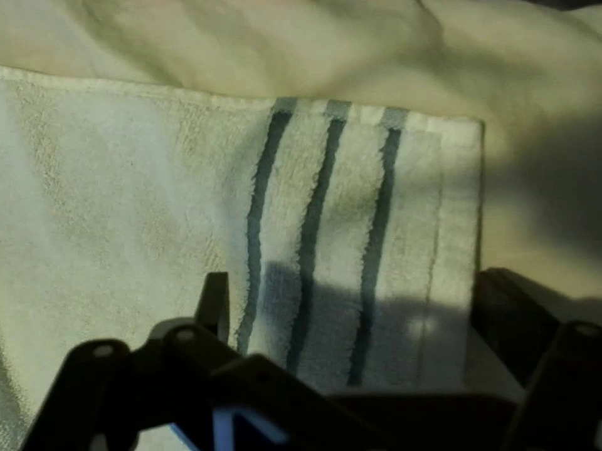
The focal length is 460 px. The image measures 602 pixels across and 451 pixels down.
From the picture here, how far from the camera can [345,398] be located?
0.309ft

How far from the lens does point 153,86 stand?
221 millimetres

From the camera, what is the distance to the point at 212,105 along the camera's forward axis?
0.680 feet

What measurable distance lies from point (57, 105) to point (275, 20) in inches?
5.25

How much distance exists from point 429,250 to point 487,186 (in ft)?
0.099

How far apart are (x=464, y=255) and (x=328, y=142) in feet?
0.217

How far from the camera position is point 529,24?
182 millimetres

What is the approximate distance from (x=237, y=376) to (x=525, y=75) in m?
0.152

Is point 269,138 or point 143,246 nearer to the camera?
point 269,138

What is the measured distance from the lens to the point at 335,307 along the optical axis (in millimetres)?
181

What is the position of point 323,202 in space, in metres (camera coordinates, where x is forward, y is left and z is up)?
(0.183, -0.009, 0.009)

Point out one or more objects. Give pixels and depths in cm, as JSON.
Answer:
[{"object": "white towel", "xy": [103, 188], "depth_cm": 23.1}]

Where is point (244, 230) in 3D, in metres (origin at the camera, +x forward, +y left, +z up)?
(0.194, 0.024, -0.002)

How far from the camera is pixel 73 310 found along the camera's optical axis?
237 millimetres

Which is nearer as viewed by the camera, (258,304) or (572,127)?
(572,127)

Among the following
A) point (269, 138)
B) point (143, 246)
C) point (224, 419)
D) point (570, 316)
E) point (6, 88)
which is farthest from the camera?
point (6, 88)

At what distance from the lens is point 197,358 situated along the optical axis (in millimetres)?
102

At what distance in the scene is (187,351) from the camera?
10.5cm
